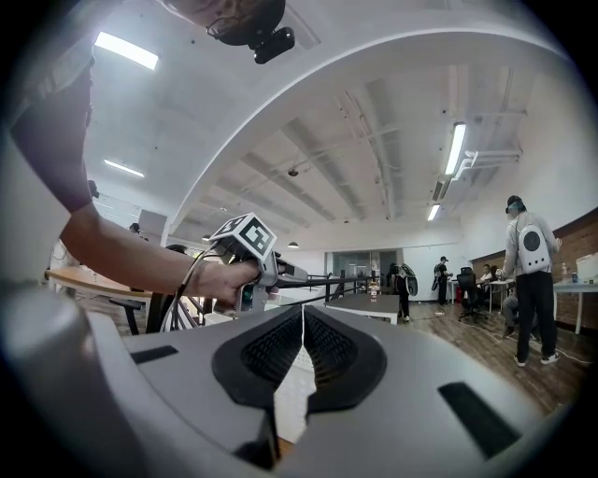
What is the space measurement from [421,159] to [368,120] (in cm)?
163.0

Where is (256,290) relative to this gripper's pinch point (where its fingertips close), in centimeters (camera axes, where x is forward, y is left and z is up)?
(11.7, 6.9, -3.7)

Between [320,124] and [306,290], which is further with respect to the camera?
[306,290]

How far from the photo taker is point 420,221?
186.36 inches

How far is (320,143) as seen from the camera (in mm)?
2652

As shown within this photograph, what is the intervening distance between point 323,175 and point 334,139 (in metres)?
1.007

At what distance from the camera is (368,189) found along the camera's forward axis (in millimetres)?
4024

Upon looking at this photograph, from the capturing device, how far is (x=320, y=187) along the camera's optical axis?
436.4 cm

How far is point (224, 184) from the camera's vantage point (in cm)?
414.1

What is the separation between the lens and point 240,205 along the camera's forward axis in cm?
535.3

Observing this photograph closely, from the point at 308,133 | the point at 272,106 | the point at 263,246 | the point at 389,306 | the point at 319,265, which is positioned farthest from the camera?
the point at 319,265

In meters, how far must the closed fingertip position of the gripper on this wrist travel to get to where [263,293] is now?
0.151

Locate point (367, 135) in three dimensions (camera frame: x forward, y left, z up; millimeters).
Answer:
(2024, -1141, 1763)

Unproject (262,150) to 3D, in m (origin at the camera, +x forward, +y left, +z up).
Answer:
(2.991, 0.945, 2.051)

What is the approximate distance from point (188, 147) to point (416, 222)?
313.62 inches

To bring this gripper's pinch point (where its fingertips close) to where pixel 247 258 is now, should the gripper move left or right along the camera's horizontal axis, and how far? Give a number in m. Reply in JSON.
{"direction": "left", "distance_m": 0.090}

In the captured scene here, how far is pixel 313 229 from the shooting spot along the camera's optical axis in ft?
23.782

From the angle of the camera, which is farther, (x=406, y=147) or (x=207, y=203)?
(x=207, y=203)

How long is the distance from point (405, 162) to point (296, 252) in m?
6.090

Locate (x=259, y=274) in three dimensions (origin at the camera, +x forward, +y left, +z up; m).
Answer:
(0.225, 0.071, -0.061)

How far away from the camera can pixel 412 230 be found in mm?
4856

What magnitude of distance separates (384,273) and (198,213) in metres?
8.647

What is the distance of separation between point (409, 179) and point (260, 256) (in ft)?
14.571

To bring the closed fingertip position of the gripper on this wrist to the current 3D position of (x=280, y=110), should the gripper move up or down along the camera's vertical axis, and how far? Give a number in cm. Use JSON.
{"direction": "up", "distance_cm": 95.8}

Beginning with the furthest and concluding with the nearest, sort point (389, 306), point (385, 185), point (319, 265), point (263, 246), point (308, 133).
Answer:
point (319, 265) > point (385, 185) > point (308, 133) > point (389, 306) > point (263, 246)

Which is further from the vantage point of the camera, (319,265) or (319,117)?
(319,265)

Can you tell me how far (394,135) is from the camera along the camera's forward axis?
6.759 ft
